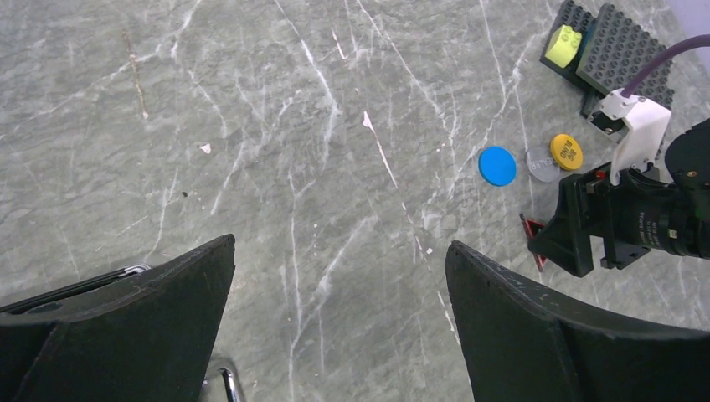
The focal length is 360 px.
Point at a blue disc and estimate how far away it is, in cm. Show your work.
Location: (496, 162)
Edge pixels: (497, 146), (497, 186)
Span in the image = 186 - 146 = 40 px
Real span ≈ 5.0 cm
Depth = focal length * real span / span in the image = 360 * 5.0 / 40 = 45.0 cm
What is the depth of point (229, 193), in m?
0.363
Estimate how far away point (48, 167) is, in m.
0.330
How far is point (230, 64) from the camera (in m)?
0.396
